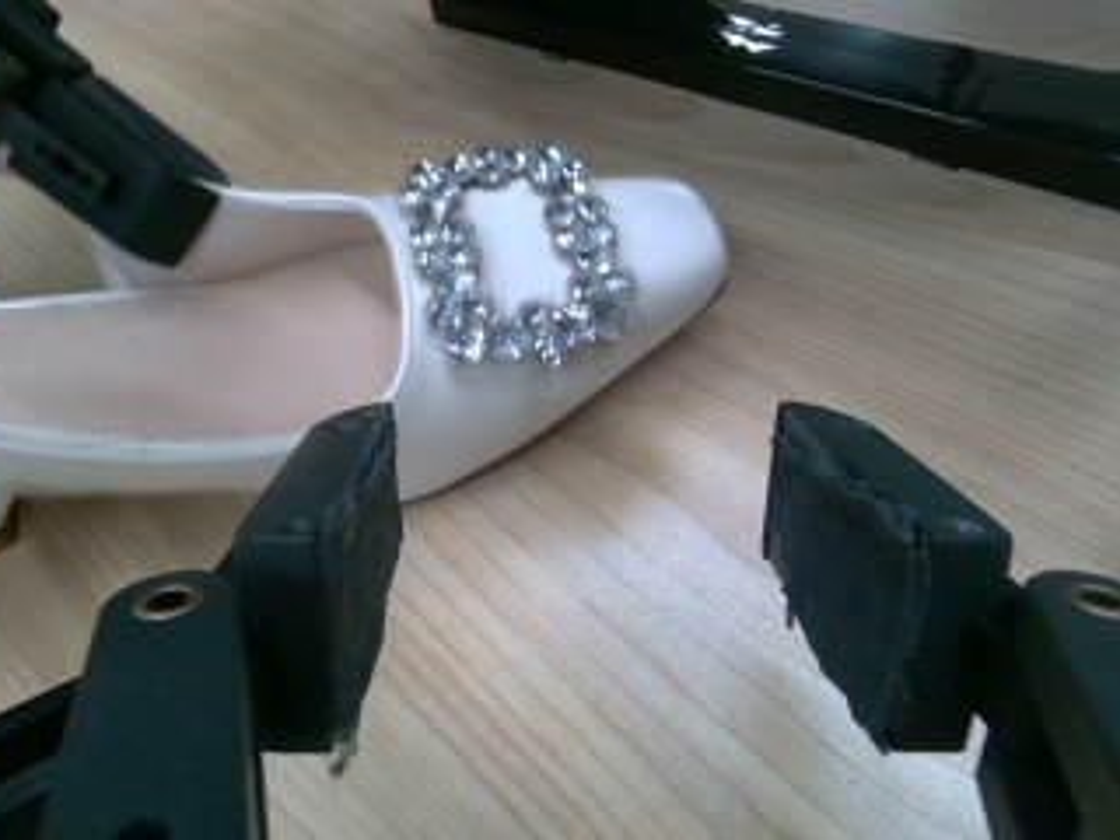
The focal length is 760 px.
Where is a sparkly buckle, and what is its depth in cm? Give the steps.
Location: (547, 330)
Endpoints: (425, 278), (613, 235)
Apparent size = sqrt((613 - 425)^2 + (278 - 235)^2) = 193 px
Real size: about 4.0 cm
Depth = focal length * real size / apparent size = 760 * 4.0 / 193 = 15.8 cm
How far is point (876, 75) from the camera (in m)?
0.20
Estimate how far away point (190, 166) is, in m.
0.17
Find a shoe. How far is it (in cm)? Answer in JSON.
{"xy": [152, 386], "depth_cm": 17.8}
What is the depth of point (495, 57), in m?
0.27
